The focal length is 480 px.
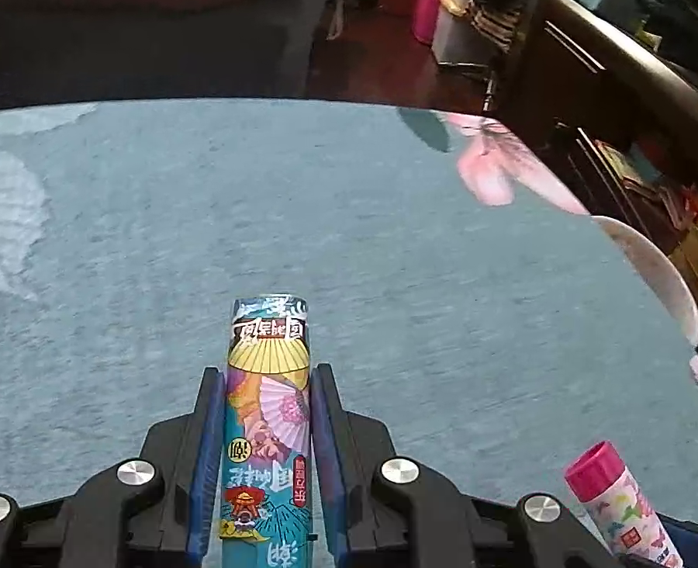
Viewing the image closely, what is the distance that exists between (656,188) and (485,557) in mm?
1097

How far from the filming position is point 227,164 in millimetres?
286

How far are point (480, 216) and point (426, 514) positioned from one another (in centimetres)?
27.8

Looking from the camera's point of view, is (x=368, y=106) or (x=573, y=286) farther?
(x=368, y=106)

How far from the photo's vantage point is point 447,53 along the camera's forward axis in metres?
2.03

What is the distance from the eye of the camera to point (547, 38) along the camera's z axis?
45.45 inches

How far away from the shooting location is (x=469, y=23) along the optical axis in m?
1.83

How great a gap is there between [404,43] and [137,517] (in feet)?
8.33

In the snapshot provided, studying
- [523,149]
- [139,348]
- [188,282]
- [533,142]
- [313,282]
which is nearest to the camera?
[139,348]

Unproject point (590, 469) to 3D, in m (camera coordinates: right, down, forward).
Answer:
(0.094, 0.070, 0.154)

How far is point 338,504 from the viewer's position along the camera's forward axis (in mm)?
82

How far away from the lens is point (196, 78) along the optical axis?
1.717 feet

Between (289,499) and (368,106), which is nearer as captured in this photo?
(289,499)

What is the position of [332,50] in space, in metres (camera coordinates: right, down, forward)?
(-0.043, -1.004, 1.887)

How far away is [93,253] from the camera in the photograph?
0.687 ft

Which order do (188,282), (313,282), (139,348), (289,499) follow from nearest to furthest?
1. (289,499)
2. (139,348)
3. (188,282)
4. (313,282)

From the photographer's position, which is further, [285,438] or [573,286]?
[573,286]

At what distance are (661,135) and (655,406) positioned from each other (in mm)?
908

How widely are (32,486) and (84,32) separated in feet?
1.81

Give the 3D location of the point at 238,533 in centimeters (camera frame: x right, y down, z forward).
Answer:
(-2.3, 5.9, 9.8)

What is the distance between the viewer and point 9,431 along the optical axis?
0.462 feet

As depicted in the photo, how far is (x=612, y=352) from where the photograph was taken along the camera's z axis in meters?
0.27

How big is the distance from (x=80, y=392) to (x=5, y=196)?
0.14 m
